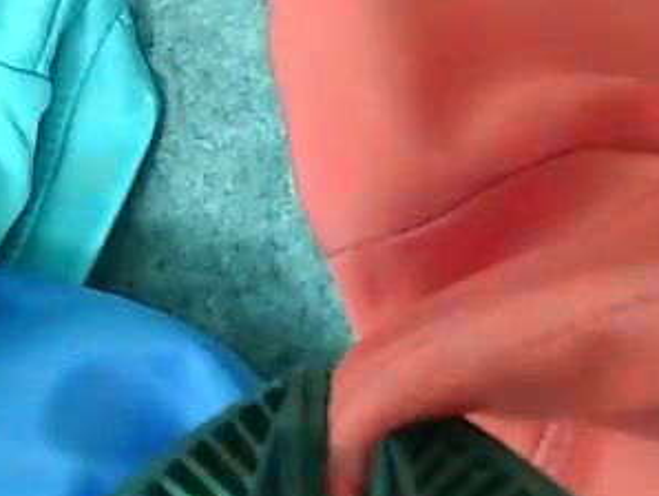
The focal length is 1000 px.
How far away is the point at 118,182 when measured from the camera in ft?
0.721

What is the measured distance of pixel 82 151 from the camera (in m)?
0.219

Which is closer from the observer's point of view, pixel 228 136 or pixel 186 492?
pixel 186 492

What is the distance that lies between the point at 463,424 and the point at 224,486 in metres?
0.031

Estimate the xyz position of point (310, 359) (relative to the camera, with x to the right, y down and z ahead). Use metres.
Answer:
(-0.004, 0.024, 0.216)

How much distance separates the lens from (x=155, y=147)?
227mm

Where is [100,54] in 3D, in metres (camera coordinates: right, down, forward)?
(-0.048, -0.041, 0.214)

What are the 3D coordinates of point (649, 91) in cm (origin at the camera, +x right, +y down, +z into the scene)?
(5.3, -2.6, 16.4)

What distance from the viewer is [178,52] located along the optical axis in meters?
0.224

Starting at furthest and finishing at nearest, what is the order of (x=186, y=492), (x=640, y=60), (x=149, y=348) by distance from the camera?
(x=149, y=348)
(x=640, y=60)
(x=186, y=492)

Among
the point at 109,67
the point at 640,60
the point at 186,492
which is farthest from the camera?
the point at 109,67

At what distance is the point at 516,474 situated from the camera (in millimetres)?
108

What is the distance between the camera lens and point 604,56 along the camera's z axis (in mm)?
166

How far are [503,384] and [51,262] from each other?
0.124m

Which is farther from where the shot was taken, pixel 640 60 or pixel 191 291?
pixel 191 291

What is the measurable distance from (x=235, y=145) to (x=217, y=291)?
32mm

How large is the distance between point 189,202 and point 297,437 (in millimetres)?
112

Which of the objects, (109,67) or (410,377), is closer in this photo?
(410,377)

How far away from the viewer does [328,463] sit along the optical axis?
123 mm

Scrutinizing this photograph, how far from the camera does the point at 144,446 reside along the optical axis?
19.6 centimetres

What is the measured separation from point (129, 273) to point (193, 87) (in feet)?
0.146

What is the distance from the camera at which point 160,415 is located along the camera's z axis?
19.4 cm

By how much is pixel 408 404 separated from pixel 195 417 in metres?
0.075
